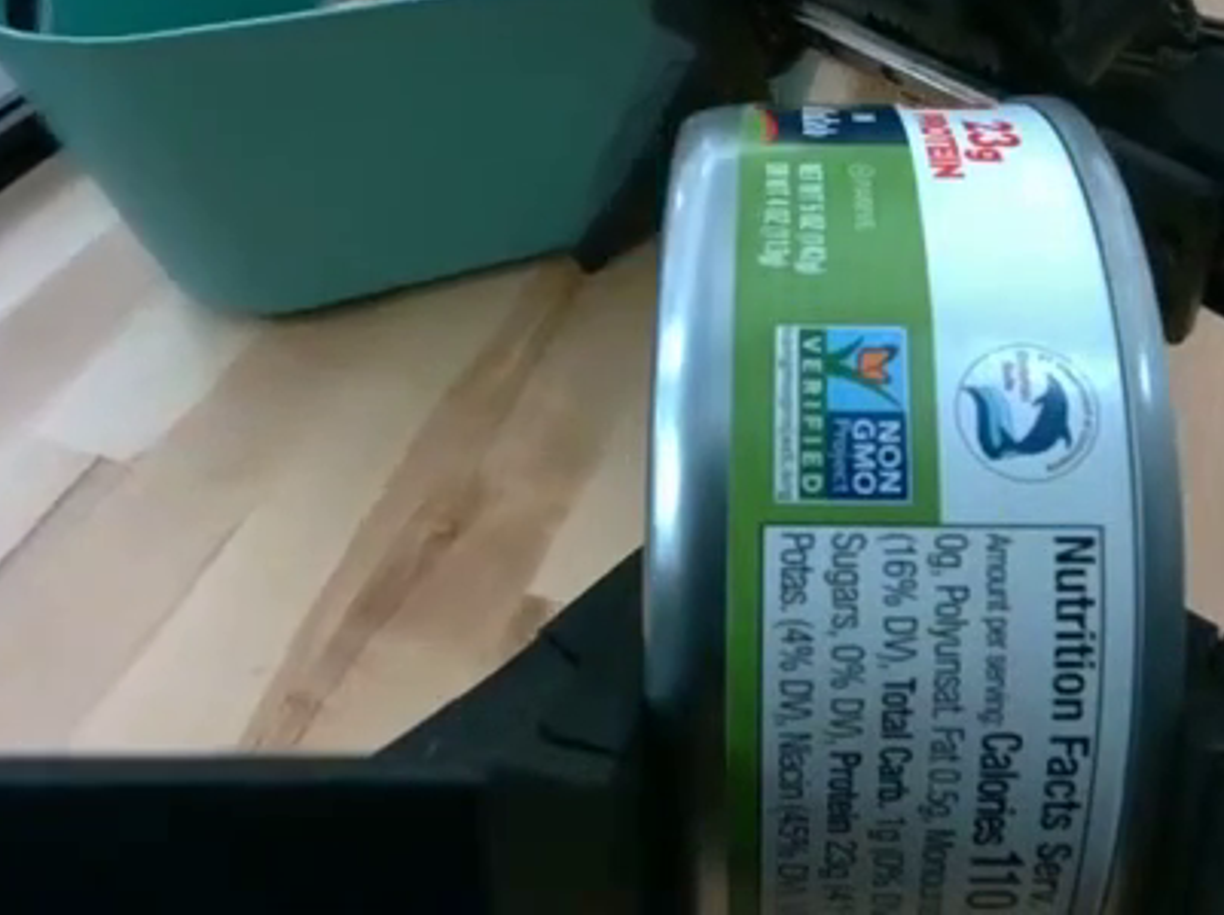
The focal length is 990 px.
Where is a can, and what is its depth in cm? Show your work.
Location: (914, 513)
Endpoints: (652, 512), (1180, 504)
Span in pixels = √((1180 - 652)² + (512 - 504)²) = 528 px
Real span ≈ 3.3 cm
Depth = focal length × real span / span in pixels = 990 × 3.3 / 528 = 6.2 cm
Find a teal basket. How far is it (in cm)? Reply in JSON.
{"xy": [337, 154], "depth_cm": 29.4}
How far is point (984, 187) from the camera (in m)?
0.072
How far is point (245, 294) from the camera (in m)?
0.329
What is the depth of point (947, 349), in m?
0.063
